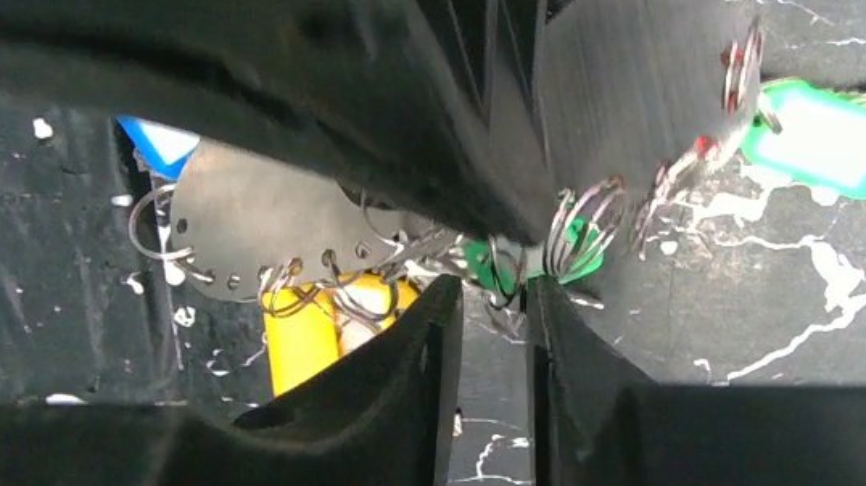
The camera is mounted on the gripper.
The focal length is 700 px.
Are my finger tips less than 0.041 m off from the green-tagged key near column 845, row 150?
Answer: Nope.
